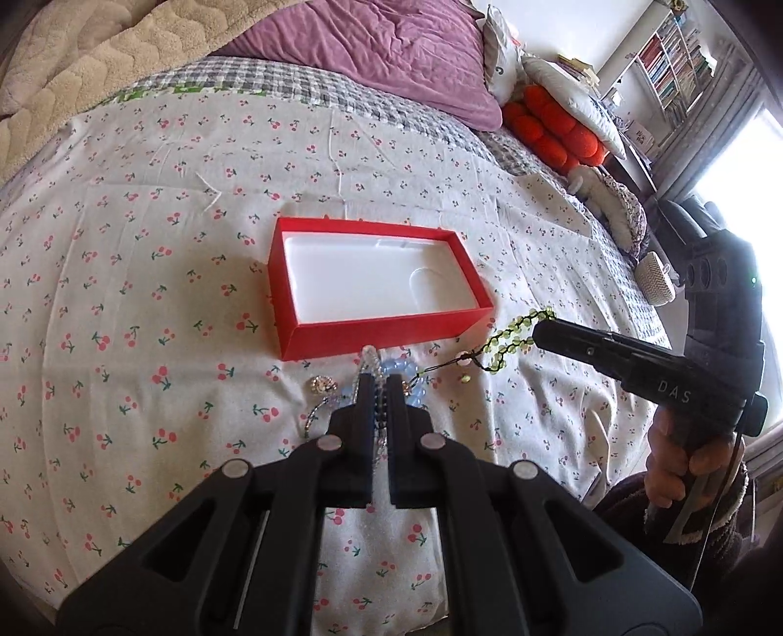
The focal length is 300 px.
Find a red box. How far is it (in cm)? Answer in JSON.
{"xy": [391, 332], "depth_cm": 22.7}
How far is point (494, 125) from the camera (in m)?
0.713
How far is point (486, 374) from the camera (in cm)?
26.8
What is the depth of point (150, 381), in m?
0.155
